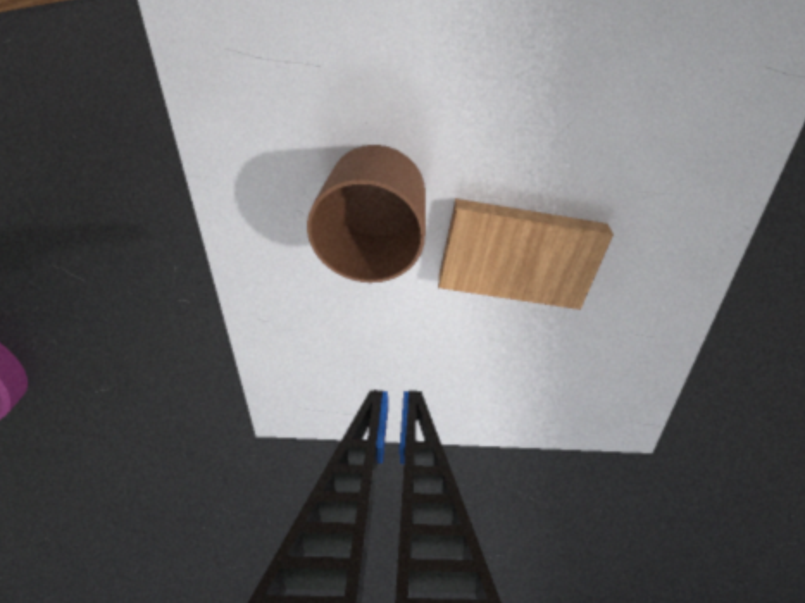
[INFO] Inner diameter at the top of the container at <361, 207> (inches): 2
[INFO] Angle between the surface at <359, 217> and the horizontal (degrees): 1
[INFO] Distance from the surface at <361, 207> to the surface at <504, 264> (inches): 3
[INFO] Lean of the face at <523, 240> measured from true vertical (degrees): 90
